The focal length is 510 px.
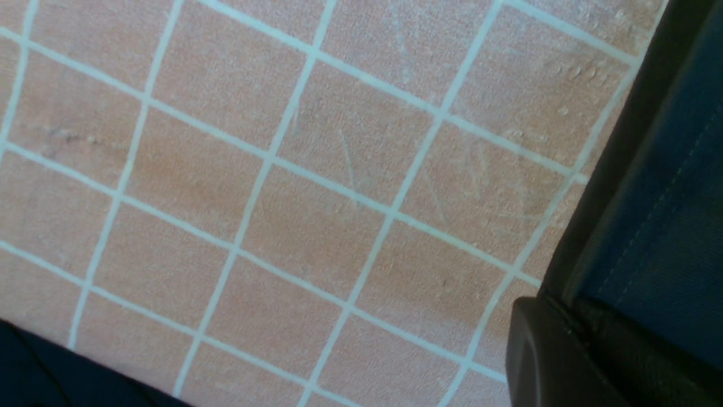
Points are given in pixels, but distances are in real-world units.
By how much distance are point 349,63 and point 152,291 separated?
0.382 feet

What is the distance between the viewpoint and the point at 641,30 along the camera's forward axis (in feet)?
0.528

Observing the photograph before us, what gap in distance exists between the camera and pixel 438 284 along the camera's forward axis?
18.8 cm

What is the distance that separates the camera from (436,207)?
0.596ft

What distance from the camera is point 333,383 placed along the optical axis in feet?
0.662

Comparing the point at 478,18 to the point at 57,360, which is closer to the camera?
the point at 478,18

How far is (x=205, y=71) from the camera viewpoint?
17.8cm

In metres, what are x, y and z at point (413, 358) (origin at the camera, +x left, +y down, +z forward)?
(-0.019, 0.057, 0.196)

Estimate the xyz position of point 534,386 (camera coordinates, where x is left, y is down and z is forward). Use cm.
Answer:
(-3.3, 3.4, 9.9)

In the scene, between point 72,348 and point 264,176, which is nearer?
point 264,176

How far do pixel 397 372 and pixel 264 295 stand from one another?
5.9cm

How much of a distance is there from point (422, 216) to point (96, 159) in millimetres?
122

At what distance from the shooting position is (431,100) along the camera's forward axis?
173 millimetres

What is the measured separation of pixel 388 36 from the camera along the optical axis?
0.169 metres

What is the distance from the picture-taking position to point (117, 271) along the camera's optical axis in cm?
20.0

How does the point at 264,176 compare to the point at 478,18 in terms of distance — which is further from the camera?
the point at 264,176

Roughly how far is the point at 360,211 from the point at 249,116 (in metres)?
0.052

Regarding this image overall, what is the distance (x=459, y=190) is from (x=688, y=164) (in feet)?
0.248

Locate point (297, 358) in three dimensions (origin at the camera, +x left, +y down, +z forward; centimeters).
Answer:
(2.6, 5.9, 20.1)

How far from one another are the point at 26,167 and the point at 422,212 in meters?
0.150

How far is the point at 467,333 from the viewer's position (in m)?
0.191
